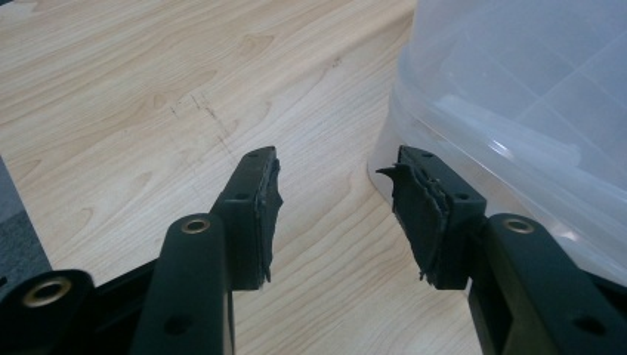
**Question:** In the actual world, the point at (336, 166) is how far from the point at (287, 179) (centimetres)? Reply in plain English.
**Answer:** It's about 4.2 cm.

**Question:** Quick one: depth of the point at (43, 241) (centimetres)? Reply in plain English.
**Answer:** 23.5 cm, roughly.

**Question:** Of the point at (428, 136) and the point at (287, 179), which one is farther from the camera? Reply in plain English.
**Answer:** The point at (287, 179).

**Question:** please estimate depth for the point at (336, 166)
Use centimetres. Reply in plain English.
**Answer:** 26.6 cm or so.

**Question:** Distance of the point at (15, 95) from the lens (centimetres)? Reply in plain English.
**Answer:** Somewhere near 27.7 cm.

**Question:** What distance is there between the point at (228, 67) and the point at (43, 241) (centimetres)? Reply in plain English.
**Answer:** 20.2 cm

